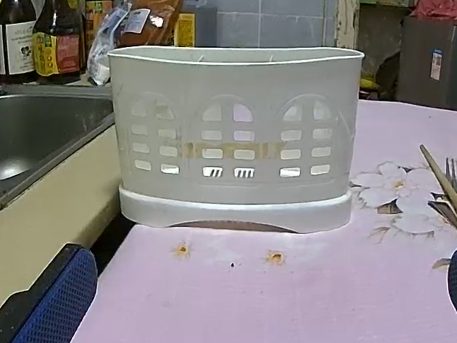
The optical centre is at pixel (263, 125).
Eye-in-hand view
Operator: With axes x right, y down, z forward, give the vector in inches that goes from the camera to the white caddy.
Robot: (-0.8, 0.1, 11.1)
